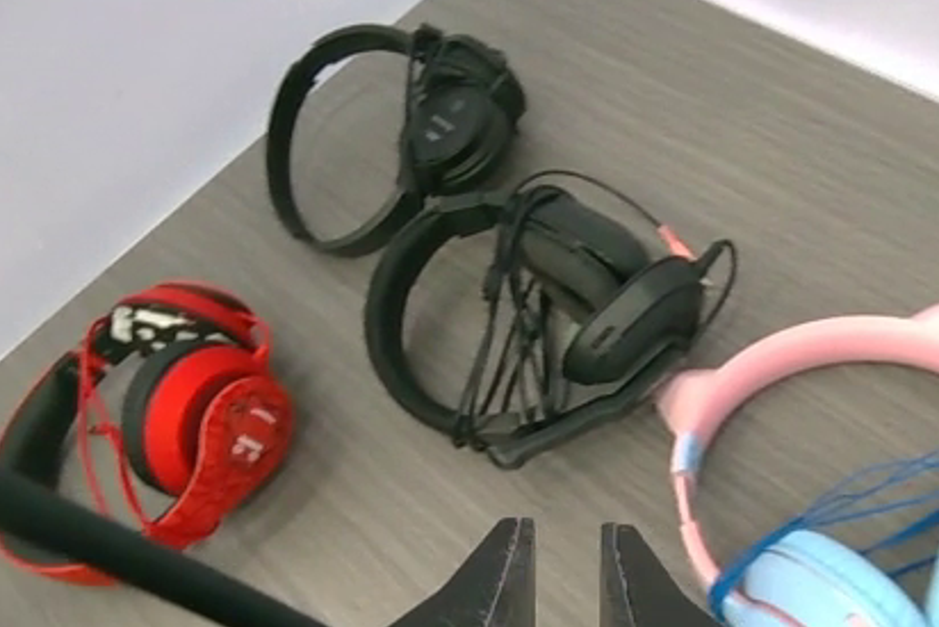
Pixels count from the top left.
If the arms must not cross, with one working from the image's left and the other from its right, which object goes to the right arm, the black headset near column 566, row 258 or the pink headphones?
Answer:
The pink headphones.
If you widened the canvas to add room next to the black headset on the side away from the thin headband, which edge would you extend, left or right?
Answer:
Left.
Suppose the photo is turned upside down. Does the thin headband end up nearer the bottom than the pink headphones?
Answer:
Yes.
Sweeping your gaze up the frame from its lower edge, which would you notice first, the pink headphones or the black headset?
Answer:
The pink headphones.
